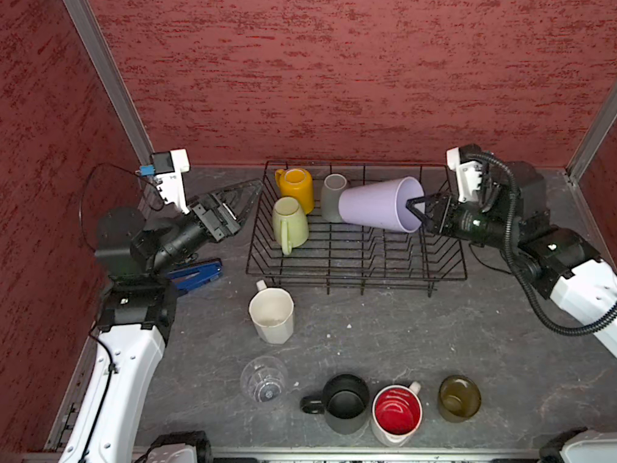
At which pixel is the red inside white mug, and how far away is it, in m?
(398, 408), 0.820 m
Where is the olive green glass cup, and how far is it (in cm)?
(460, 399), 84.1 cm
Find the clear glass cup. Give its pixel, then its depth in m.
(264, 377), 0.862 m
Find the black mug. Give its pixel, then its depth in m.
(344, 399), 0.834 m
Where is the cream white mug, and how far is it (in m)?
(271, 309), 0.902 m
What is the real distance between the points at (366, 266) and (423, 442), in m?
0.375
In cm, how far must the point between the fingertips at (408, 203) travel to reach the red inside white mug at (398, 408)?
38.6
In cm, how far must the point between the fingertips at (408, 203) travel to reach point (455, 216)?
10.6
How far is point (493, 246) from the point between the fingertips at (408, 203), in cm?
17.0
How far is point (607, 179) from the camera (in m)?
1.139
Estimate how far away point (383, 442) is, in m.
0.795
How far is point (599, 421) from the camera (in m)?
0.828
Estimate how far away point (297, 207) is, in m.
0.986
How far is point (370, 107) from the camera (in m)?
1.113
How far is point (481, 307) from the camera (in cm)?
97.8
